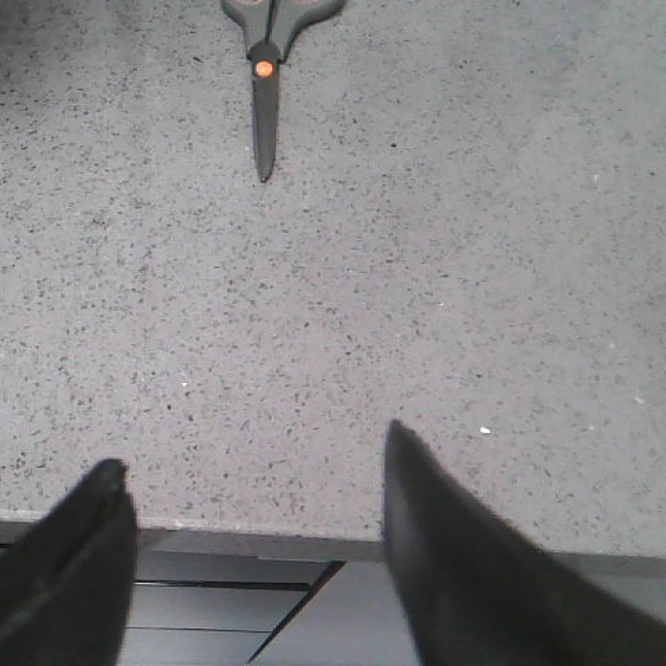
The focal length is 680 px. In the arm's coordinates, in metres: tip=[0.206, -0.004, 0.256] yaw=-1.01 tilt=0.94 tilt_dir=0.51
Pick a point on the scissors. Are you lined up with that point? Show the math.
Scissors: at (271, 24)
Spot straight below the gripper: (235, 643)
Gap right in the picture ≈ 0.020 m
Gap up in the picture ≈ 0.340 m
Picture right, in the arm's axes = (cos(yaw), sin(yaw)) = (cos(-1.01), sin(-1.01)) = (0.532, -0.847)
Picture up, in the arm's axes = (-sin(yaw), cos(yaw)) = (0.847, 0.532)
Move = gap right · picture right + gap up · picture up = 0.020 · (0.532, -0.847) + 0.340 · (0.847, 0.532) = (0.299, 0.164) m
Target = tip + move = (0.206, -0.004) + (0.299, 0.164) = (0.505, 0.160) m
Distance to move = √(0.299² + 0.164²) = 0.341 m
Lined up (within 0.02 m)? 0.341 ≥ 0.02, so no
